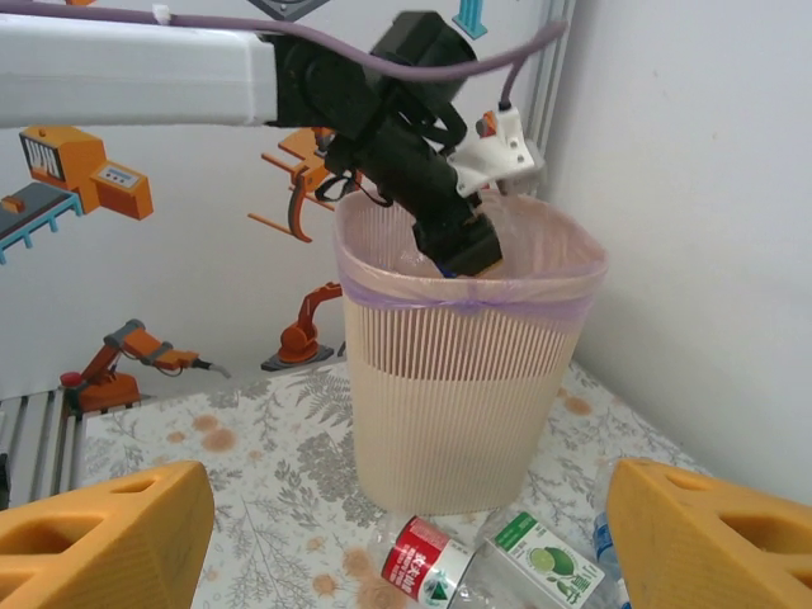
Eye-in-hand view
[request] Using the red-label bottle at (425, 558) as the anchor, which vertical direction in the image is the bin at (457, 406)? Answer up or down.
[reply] Up.
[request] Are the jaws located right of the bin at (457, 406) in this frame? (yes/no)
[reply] No.
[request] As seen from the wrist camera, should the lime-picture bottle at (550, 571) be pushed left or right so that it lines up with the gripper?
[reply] Left.
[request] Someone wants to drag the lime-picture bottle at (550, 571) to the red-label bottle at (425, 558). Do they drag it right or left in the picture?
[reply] Left.
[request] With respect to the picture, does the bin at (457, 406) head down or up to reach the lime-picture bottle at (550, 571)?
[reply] Down.
